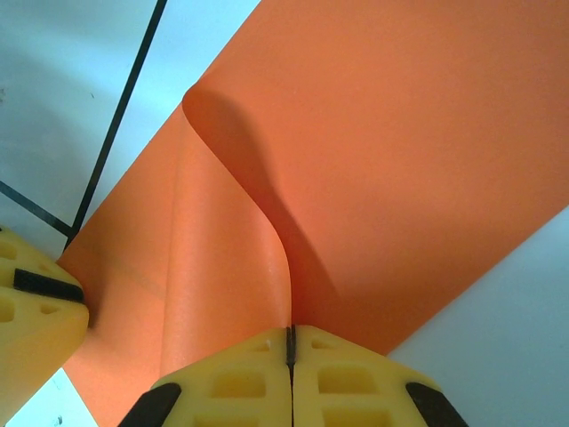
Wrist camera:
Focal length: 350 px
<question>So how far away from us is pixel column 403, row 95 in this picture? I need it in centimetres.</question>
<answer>9.0</answer>
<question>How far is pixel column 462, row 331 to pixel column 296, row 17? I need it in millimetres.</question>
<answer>95</answer>
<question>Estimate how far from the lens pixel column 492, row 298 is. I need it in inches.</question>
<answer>3.2</answer>
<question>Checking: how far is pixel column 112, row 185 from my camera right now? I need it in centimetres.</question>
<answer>12.1</answer>
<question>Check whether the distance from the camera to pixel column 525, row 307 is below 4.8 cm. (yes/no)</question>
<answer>No.</answer>
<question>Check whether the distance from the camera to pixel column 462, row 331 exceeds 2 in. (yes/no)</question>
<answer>Yes.</answer>
